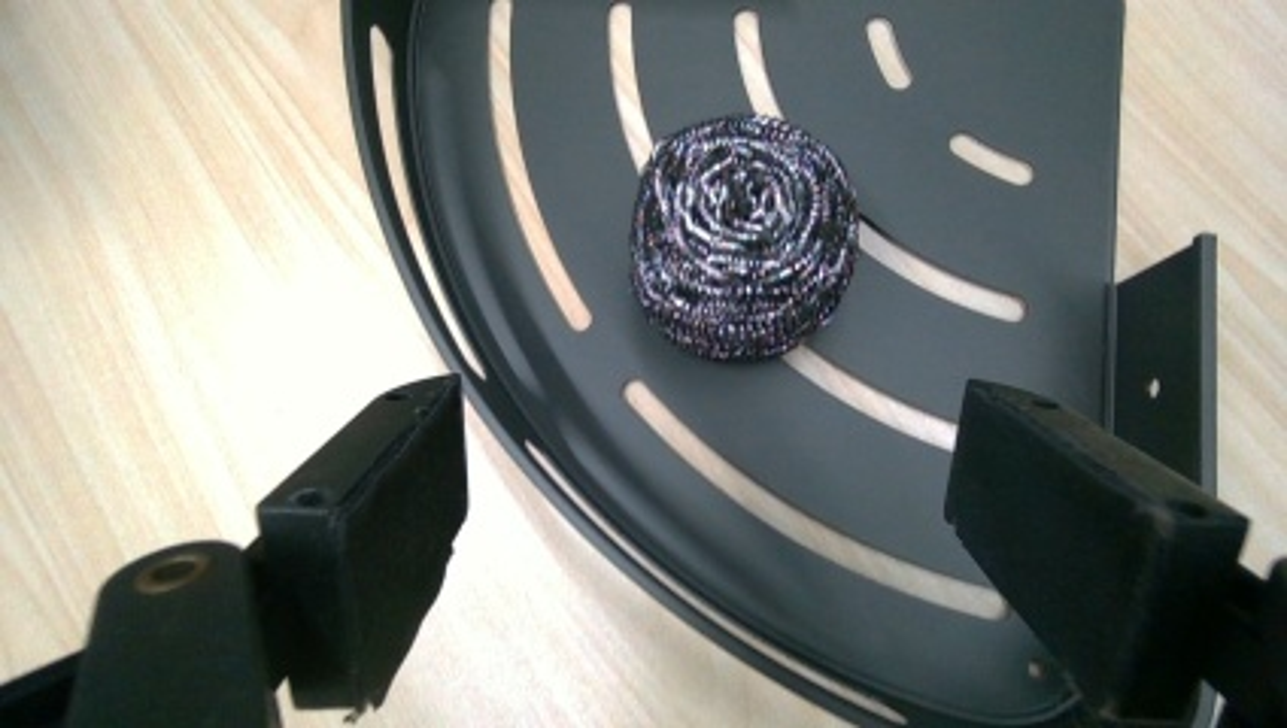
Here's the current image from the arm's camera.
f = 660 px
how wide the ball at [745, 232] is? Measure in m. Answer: 0.054 meters
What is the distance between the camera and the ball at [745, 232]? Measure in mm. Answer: 154 millimeters
